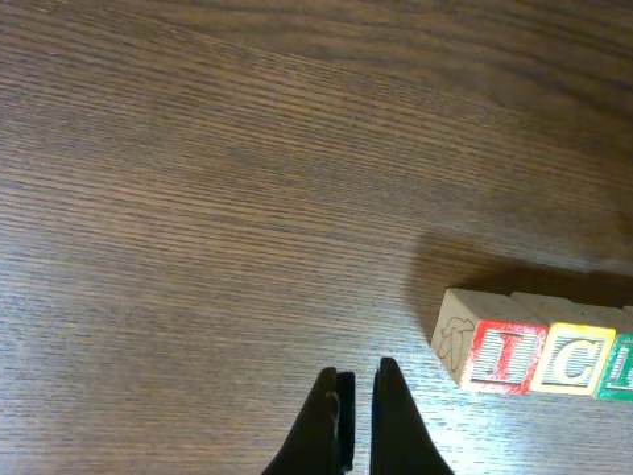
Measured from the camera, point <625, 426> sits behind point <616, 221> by three centimetres.
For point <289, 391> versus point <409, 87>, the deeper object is point <289, 391>.
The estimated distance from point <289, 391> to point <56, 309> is nine centimetres.
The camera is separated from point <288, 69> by fifteen centimetres.
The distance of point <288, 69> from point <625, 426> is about twenty-four centimetres.
